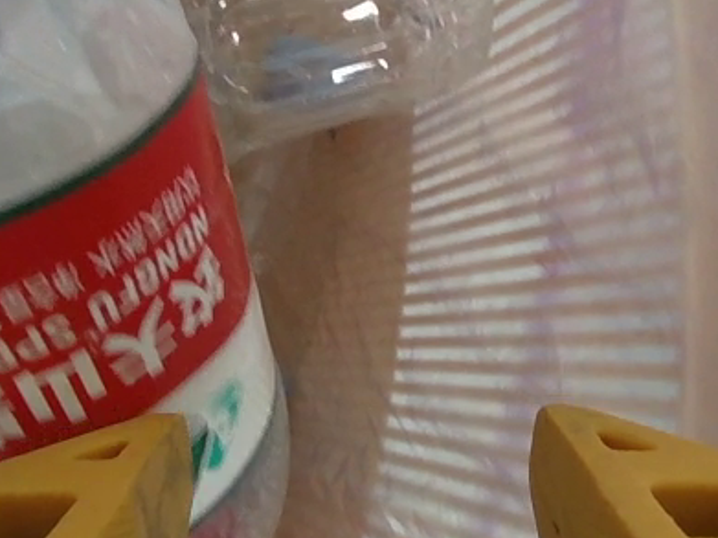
Prompt: To tow the red-labelled bottle at pixel (x=6, y=287) further from the centre of the photo, which side of it should the rope be tied to, right or left?
Response: left

Prompt: Scanning this image right to left, as in Arabic, would you reach the bin at pixel (x=592, y=195) after or before the centre?
Response: before

Prompt: With the gripper at the image centre, which of its sides is less likely to bump the red-labelled bottle at pixel (x=6, y=287), right or left?
Response: right

